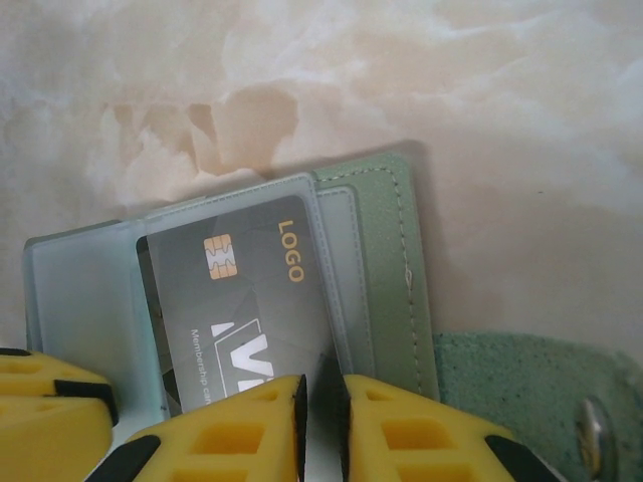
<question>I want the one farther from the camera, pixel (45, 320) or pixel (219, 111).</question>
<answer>pixel (45, 320)</answer>
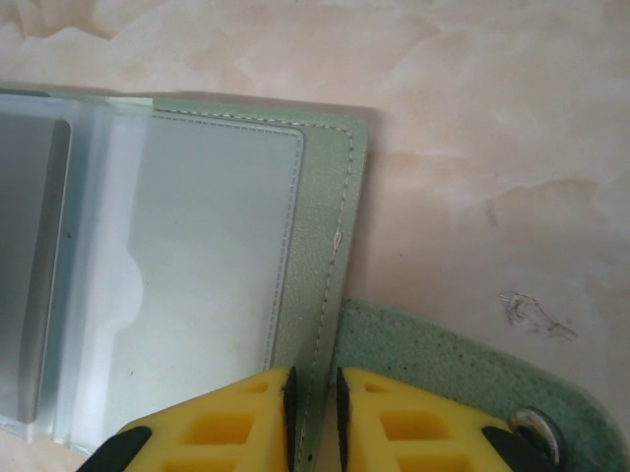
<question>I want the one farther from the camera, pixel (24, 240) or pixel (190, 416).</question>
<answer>pixel (24, 240)</answer>
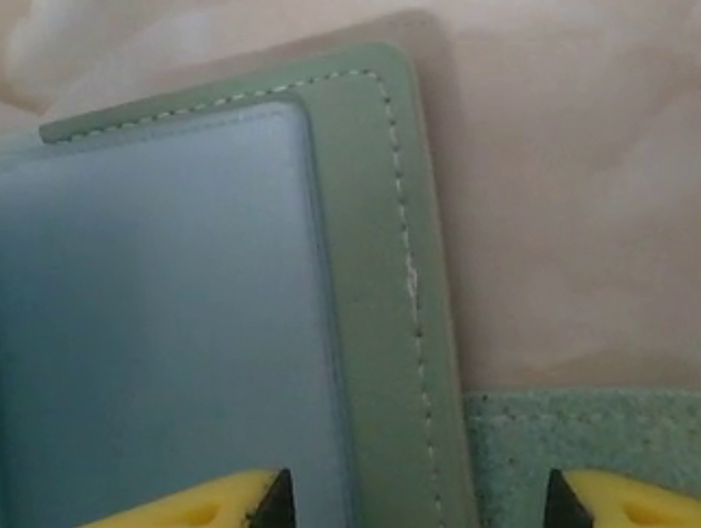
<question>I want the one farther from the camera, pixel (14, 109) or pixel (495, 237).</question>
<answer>pixel (14, 109)</answer>
